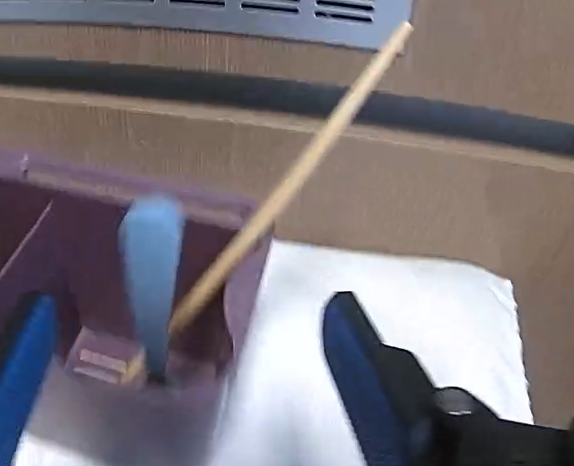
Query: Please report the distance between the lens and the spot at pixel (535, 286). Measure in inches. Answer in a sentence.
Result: Measured from the camera, the spot at pixel (535, 286) is 14.0 in away.
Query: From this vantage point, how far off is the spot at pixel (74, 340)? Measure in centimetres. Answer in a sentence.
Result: The z-distance from the camera to the spot at pixel (74, 340) is 25.6 cm.
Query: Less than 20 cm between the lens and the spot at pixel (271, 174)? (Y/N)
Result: N
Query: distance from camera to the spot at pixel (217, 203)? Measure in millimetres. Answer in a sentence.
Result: Seen from the camera, the spot at pixel (217, 203) lies at a depth of 203 mm.
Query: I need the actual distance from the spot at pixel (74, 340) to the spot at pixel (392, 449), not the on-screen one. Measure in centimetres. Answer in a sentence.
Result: The spot at pixel (74, 340) and the spot at pixel (392, 449) are 21.5 cm apart.
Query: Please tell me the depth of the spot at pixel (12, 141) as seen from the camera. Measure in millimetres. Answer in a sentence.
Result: The range from the camera to the spot at pixel (12, 141) is 306 mm.
